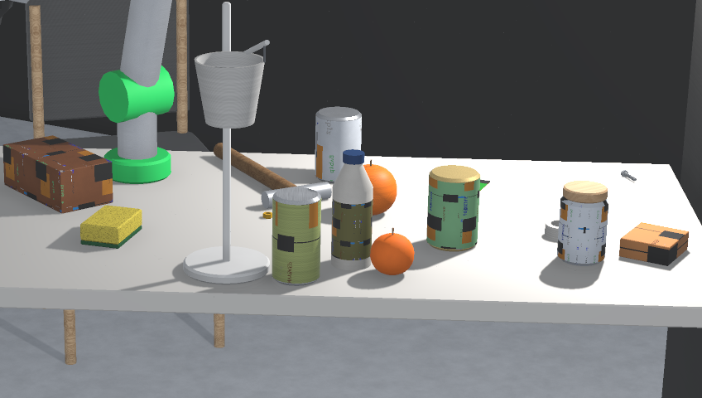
(1) How far is it from the bottle at column 352, row 215 over to the jar at column 583, row 223? Answer in a sentence.
Solution: That's roughly 0.33 metres.
(2) How far do you reckon pixel column 18, row 312 is from the cup at column 229, row 87? Tell me briefly.
Solution: Around 2.55 metres, point to point.
(3) i need the depth for pixel column 543, row 148
Answer in a sentence.
Solution: Pixel column 543, row 148 sits about 5.44 metres away.
(4) What is the depth value of the cup at column 229, row 87? Tell me briefly.
Solution: Close to 2.16 metres.
(5) Is the jar at column 583, row 223 more distant from the camera than 4 metres?
Solution: no
(6) What's the range from the camera to pixel column 640, row 208? Tell me briefly.
Solution: Somewhere near 2.69 metres.
(7) How far is pixel column 393, row 271 from the box at column 654, row 244? Tell me briefly.
Solution: Somewhere around 0.38 metres.
(8) Tell me the distance from the viewpoint to the bottle at column 352, row 215. Tell me briefly.
Solution: Roughly 2.37 metres.
